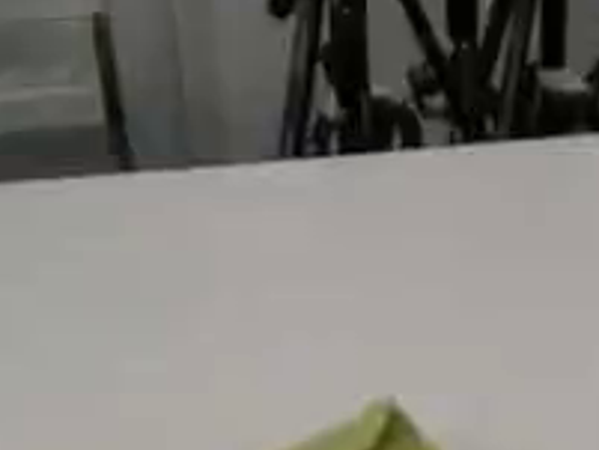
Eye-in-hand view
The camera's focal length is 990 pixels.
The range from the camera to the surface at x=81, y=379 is 42.8 cm.
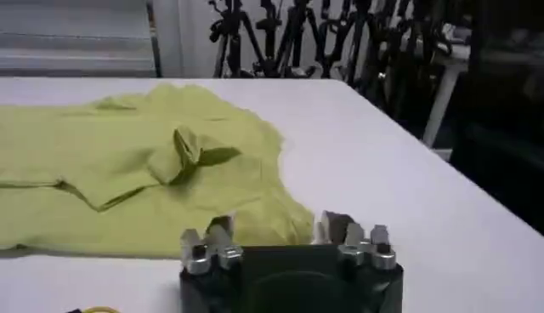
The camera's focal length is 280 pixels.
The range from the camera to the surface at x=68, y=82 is 51.2 cm.
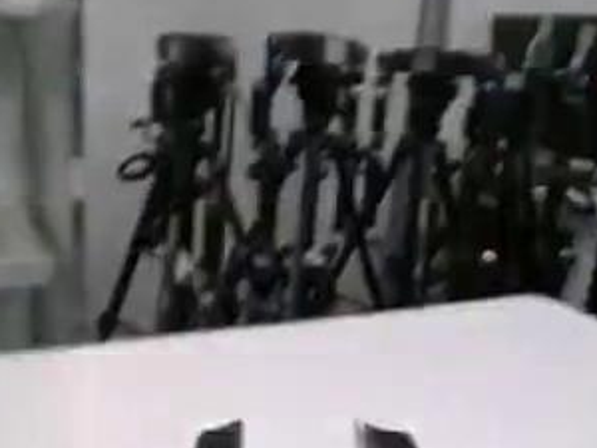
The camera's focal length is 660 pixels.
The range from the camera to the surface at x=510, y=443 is 43.5 cm.
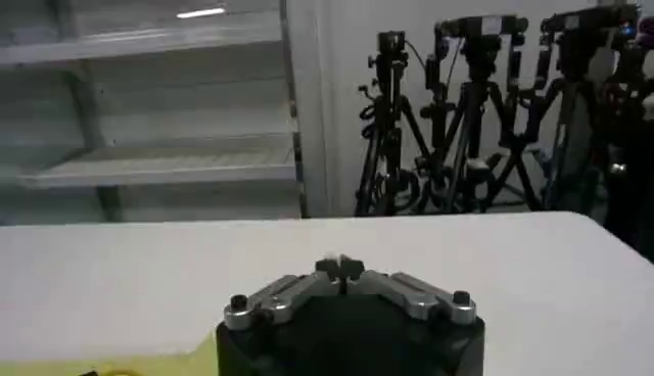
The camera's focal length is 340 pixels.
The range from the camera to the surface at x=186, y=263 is 42.1 cm.
